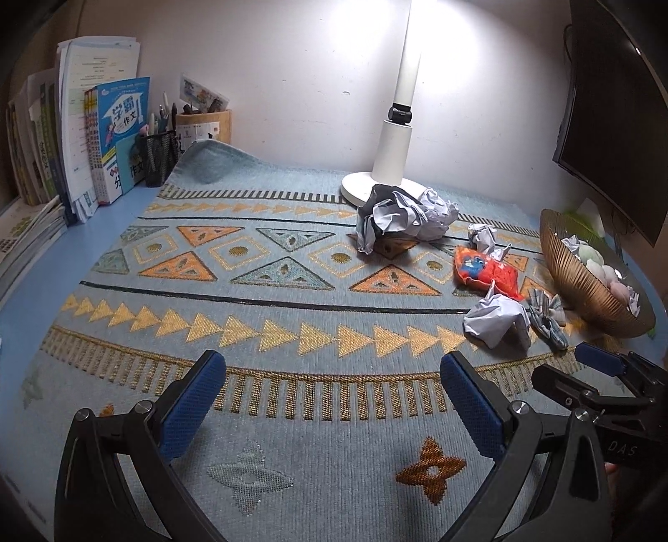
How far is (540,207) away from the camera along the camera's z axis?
17.77 inches

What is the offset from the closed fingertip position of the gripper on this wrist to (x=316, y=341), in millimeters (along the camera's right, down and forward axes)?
(-10, 7, 36)

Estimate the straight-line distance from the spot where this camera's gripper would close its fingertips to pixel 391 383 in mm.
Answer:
52

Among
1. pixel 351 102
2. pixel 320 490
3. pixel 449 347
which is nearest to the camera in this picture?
pixel 320 490

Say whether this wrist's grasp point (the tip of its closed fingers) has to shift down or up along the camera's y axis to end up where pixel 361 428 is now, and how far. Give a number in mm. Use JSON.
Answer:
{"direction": "down", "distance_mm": 48}

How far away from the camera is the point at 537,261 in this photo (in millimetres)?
299

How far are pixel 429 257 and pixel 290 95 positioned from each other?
0.334 meters

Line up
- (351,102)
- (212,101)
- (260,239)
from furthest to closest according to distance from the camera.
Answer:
1. (351,102)
2. (212,101)
3. (260,239)

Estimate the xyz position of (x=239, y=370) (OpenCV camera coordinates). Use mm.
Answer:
(-56, 56, 143)

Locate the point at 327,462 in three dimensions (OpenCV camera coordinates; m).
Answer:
(-0.002, 0.095, 0.108)

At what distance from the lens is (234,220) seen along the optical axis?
274mm

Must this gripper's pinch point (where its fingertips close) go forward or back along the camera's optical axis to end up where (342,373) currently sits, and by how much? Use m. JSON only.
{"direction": "forward", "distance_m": 0.020}

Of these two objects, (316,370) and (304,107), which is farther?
(304,107)

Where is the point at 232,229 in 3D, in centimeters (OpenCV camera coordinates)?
(-10.6, -5.2, 25.8)

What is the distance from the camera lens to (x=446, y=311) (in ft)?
0.661

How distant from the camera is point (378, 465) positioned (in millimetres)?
108

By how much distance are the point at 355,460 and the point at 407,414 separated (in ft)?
0.139

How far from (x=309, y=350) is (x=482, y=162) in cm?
48.0

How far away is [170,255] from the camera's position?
21.5cm

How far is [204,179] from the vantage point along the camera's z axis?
34.2 centimetres

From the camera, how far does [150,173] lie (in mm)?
335

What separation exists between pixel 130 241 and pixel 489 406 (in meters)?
0.334

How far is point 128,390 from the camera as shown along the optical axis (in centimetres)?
11.3

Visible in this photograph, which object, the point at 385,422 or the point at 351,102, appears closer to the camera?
the point at 385,422

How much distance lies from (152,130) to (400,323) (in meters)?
0.444

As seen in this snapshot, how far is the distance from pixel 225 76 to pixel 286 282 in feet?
1.245

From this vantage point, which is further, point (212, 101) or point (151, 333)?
point (212, 101)
